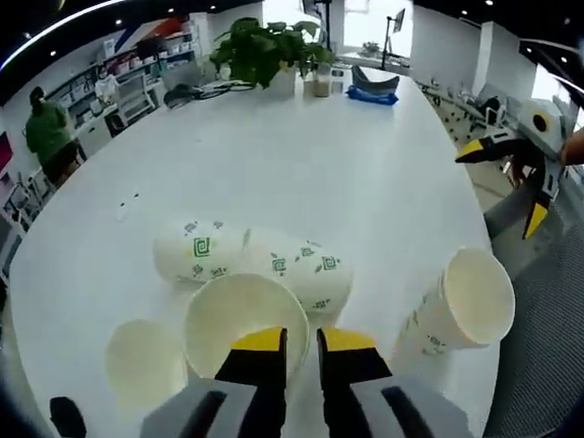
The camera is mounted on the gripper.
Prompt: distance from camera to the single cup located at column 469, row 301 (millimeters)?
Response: Around 104 millimeters.

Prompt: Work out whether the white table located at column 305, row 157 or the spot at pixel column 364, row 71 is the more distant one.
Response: The spot at pixel column 364, row 71.

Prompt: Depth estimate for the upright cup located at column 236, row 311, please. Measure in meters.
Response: Around 0.133 meters.

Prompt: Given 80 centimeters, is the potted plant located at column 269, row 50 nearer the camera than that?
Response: Yes.

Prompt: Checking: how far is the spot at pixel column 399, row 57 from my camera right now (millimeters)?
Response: Around 2048 millimeters.

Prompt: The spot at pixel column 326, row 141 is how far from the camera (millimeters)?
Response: Around 409 millimeters.

